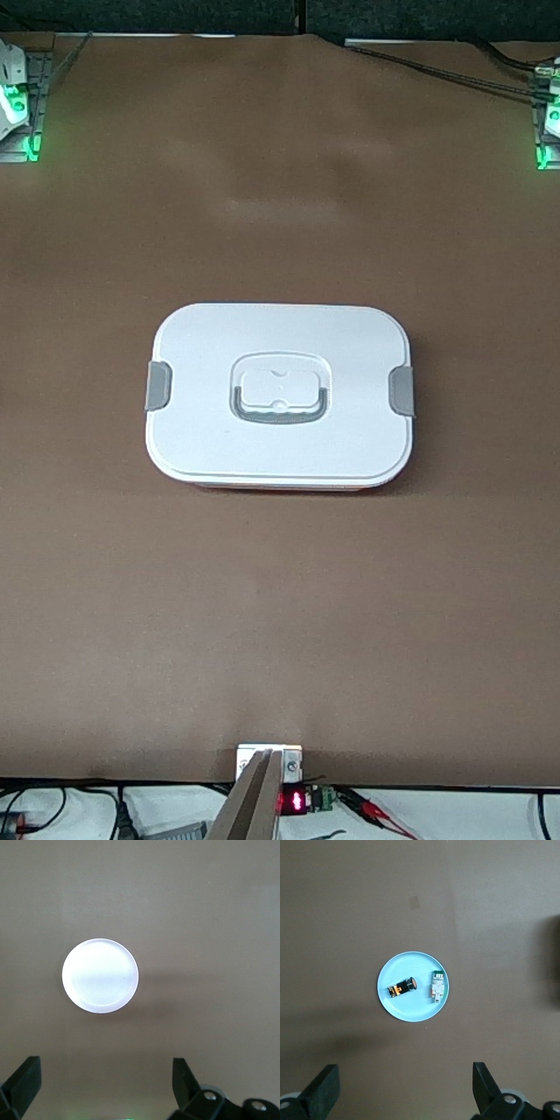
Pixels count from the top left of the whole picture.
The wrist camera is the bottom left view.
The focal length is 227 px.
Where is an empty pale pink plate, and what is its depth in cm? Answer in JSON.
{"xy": [101, 975], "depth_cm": 56.2}
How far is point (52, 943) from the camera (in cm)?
54.8
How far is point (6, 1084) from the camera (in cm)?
11.7
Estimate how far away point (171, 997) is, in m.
0.581
